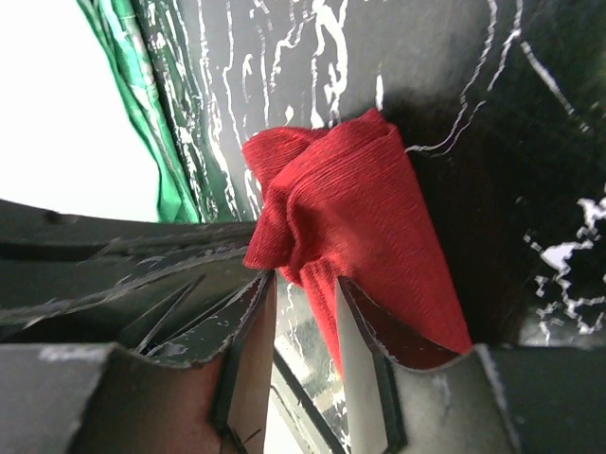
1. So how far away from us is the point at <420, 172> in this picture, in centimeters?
About 11.4cm
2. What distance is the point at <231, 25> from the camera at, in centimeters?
About 17.7cm
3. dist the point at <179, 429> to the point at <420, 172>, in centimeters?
About 9.5cm
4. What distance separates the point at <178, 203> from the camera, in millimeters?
About 400mm
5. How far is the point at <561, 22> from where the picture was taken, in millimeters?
About 69mm
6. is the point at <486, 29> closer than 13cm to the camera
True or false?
True
